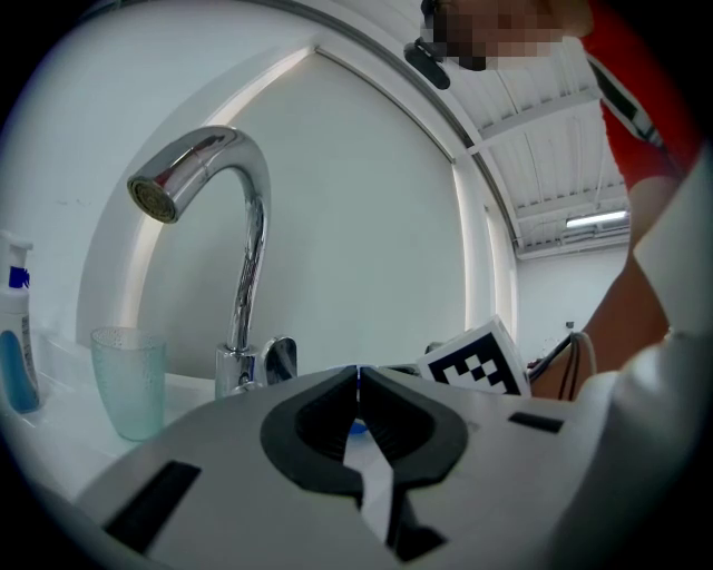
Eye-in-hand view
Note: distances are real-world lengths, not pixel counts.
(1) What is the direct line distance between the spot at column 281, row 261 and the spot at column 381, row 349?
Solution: 42.5 cm.
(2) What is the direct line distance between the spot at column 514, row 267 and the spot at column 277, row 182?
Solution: 332.8 cm.
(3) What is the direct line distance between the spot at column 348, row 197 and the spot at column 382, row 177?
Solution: 26.0 cm.
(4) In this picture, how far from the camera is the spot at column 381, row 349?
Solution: 55.6 cm.
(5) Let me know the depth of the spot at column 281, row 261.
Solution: 39.3 cm.
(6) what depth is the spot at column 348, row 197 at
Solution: 54.1 cm.
